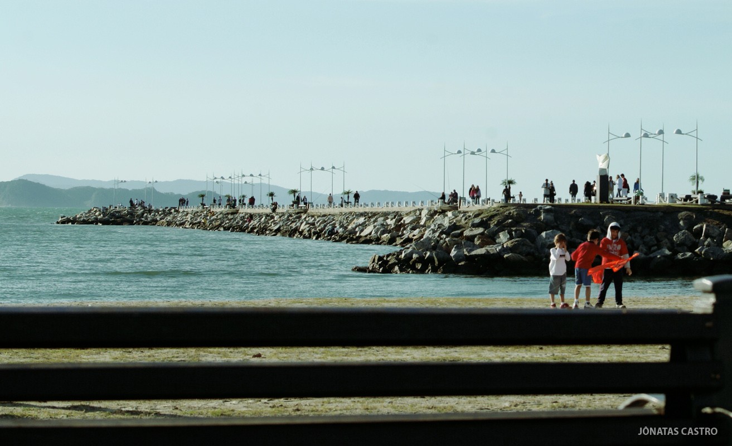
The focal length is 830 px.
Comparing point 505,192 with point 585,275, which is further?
point 505,192

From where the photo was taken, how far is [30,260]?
149ft

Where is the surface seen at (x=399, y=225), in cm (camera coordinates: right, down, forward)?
(253, 19, 6241)

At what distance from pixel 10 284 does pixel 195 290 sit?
8.00 metres

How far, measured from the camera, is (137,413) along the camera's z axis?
6.27 metres

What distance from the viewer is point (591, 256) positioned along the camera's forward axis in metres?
14.9

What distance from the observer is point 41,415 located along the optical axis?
629 cm

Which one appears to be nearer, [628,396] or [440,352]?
[628,396]

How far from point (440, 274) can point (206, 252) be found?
22931mm

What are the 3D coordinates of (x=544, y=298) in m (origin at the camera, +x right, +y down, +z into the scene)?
(4.51, 1.91, 20.88)

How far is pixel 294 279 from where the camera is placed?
3403 cm

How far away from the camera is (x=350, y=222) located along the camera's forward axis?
75.5m

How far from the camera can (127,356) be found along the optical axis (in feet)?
31.5

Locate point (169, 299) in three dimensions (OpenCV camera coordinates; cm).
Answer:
(-595, 231, 2505)

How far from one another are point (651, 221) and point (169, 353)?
121 feet

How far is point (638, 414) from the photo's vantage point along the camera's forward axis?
2836mm

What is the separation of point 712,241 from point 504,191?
1704 centimetres

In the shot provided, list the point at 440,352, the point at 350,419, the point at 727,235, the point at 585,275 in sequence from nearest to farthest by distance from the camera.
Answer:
1. the point at 350,419
2. the point at 440,352
3. the point at 585,275
4. the point at 727,235

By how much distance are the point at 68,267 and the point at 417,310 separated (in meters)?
40.5

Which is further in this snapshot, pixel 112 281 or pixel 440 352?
pixel 112 281

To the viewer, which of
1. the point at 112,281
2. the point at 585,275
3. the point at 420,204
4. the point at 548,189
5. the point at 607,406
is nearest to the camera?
the point at 607,406

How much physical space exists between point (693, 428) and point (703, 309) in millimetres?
405

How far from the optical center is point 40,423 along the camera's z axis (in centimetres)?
262
